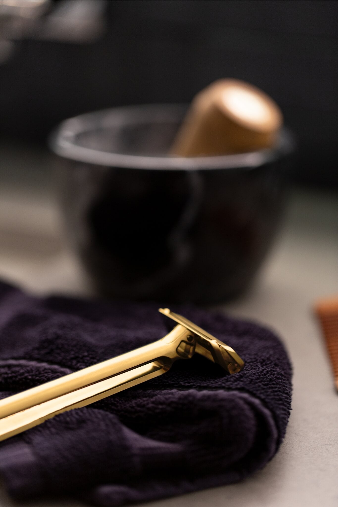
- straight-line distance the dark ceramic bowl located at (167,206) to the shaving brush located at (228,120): 5.3 cm.
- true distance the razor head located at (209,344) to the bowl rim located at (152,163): 10.4 cm.
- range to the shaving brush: 35.8 cm.
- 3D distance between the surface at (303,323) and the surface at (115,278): 8.9 cm.
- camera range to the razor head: 26.5 cm.
